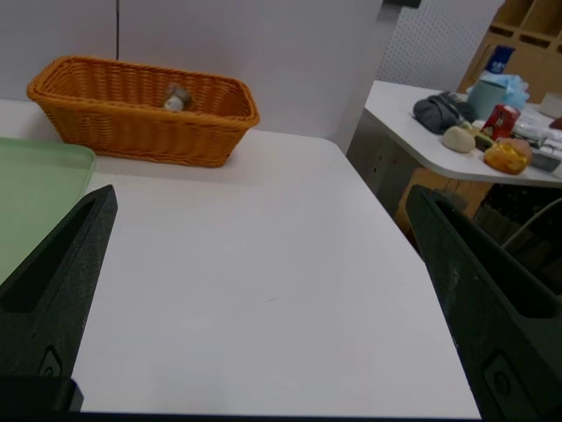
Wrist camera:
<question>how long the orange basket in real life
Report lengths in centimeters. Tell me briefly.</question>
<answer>26.1 cm or so.</answer>
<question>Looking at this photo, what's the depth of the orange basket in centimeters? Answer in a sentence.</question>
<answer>It's about 48.0 cm away.</answer>
